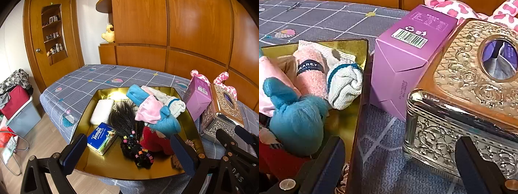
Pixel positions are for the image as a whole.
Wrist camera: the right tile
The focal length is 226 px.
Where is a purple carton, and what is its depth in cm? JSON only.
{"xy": [405, 62], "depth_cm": 22.3}
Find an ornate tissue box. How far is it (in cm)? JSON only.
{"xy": [485, 95], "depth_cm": 15.7}
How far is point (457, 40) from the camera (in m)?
0.215
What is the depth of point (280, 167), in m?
0.177
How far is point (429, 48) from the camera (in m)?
0.225
